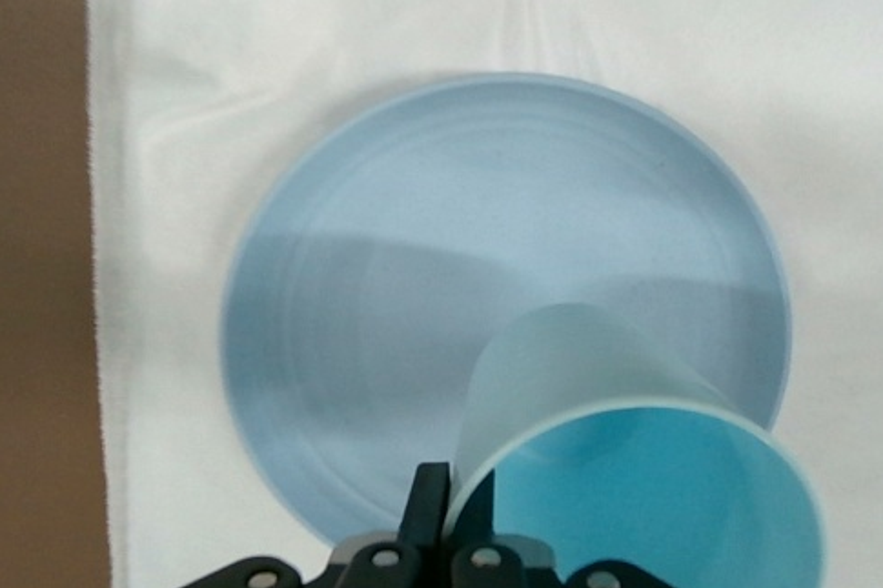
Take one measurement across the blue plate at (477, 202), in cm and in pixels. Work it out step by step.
Physical size ≈ 19.3 cm
Edge pixels: (223, 356), (758, 214)
Size in pixels = sqrt((758 - 223)^2 + (356 - 214)^2) = 554 px
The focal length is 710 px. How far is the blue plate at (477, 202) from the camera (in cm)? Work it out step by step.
Depth = focal length * physical size / size in pixels = 710 * 19.3 / 554 = 24.7 cm
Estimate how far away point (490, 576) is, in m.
0.115
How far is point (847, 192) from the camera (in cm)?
25.2
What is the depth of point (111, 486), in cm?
28.2
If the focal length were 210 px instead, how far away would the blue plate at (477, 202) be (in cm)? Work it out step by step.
Depth = focal length * physical size / size in pixels = 210 * 19.3 / 554 = 7.3 cm
